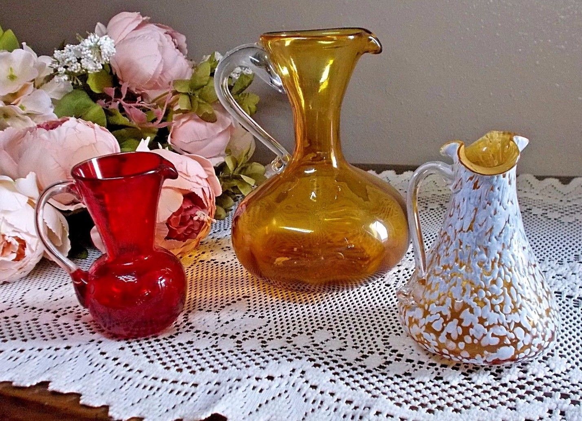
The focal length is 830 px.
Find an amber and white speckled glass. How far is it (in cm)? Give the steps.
Location: (478, 262)
Edge pixels: (475, 142), (482, 362)
Apparent span = √((482 − 475)² + (362 − 142)²) = 220 px
Actual span ≈ 12.1 cm
Depth = focal length × actual span ÷ apparent span = 830 × 12.1 ÷ 220 = 45.6 cm
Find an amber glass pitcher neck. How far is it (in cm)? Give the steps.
Location: (317, 83)
Edge pixels: (312, 160), (320, 30)
Apparent span = √((320 − 312)² + (160 − 30)²) = 130 px
Actual span ≈ 8.3 cm
Depth = focal length × actual span ÷ apparent span = 830 × 8.3 ÷ 130 = 53.0 cm
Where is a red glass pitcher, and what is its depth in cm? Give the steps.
Location: (128, 242)
Edge pixels: (107, 155), (138, 335)
Apparent span = √((138 − 107)² + (335 − 155)²) = 183 px
Actual span ≈ 10.9 cm
Depth = focal length × actual span ÷ apparent span = 830 × 10.9 ÷ 183 = 49.4 cm
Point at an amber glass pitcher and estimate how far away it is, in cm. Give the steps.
Location: (317, 174)
Edge pixels: (294, 32), (326, 286)
Apparent span = √((326 − 294)² + (286 − 32)²) = 256 px
Actual span ≈ 16.7 cm
Depth = focal length × actual span ÷ apparent span = 830 × 16.7 ÷ 256 = 54.1 cm
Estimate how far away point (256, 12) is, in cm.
71.7
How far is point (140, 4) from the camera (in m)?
0.742
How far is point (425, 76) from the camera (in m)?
0.699
